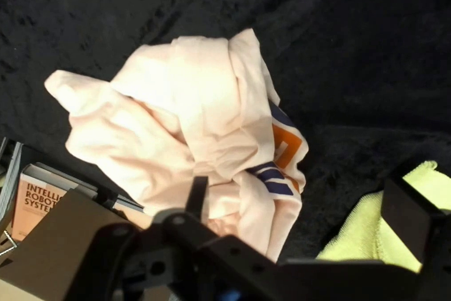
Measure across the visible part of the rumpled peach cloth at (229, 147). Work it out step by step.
Physical size ~ 16.1 cm
Edges: (113, 181), (296, 128)
Apparent size = sqrt((296 - 113)**2 + (181 - 128)**2) = 191 px
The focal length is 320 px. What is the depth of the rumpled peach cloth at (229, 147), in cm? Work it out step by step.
Depth = focal length * physical size / apparent size = 320 * 16.1 / 191 = 27.0 cm
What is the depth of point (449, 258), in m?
0.088
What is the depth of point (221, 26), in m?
0.265
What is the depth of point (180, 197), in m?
0.280
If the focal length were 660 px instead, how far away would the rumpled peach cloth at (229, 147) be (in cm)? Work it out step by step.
Depth = focal length * physical size / apparent size = 660 * 16.1 / 191 = 55.6 cm
